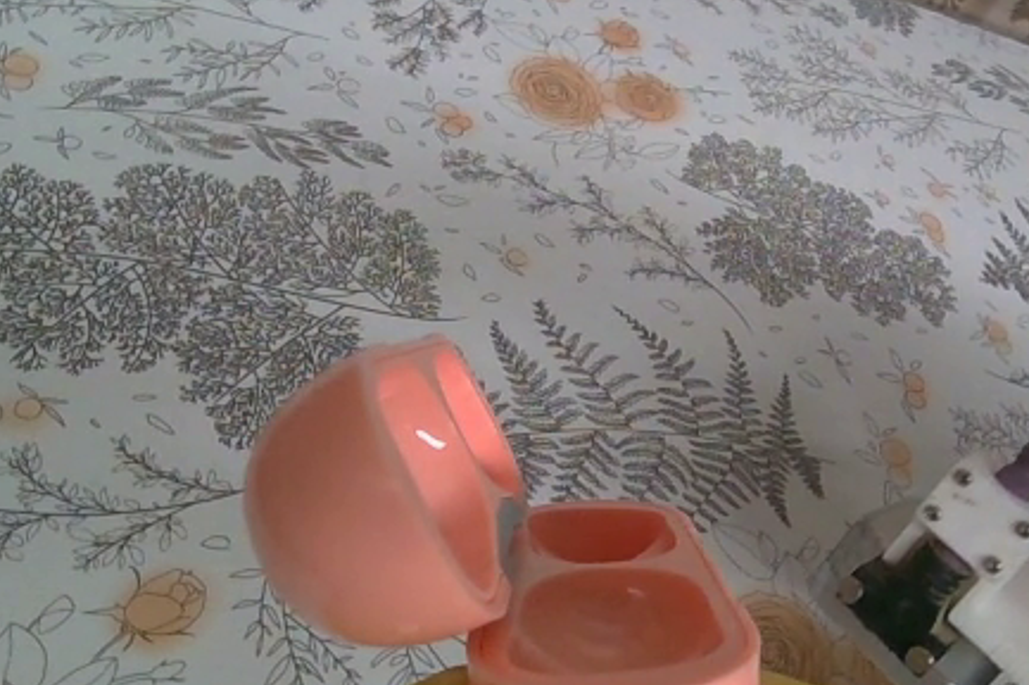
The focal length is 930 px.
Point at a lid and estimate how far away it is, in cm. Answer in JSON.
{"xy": [386, 491], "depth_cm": 6.2}
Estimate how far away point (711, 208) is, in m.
0.381
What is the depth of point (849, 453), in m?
0.337
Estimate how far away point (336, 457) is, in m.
0.063
